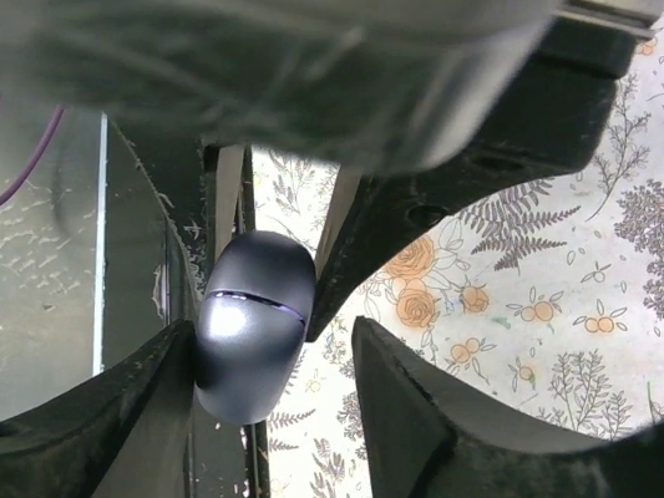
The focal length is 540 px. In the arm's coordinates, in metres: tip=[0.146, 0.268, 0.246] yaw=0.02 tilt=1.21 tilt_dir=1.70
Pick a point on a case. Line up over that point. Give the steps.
Case: at (251, 324)
Where the gripper would land: (273, 331)
Error right in the picture ≈ 0.002 m
Error up in the picture ≈ -0.002 m
Picture right, in the arm's axes = (cos(yaw), sin(yaw)) = (cos(0.02), sin(0.02)) = (1.000, 0.020)
Picture up, in the arm's axes = (-sin(yaw), cos(yaw)) = (-0.020, 1.000)
Move = error right · picture right + error up · picture up = 0.002 · (1.000, 0.020) + (-0.002) · (-0.020, 1.000) = (0.002, -0.002) m
New position = tip + move = (0.146, 0.268) + (0.002, -0.002) = (0.148, 0.266) m
Length of the move = √(0.002² + (-0.002)²) = 0.003 m
Already lined up (within 0.02 m)? 0.003 < 0.02, so yes
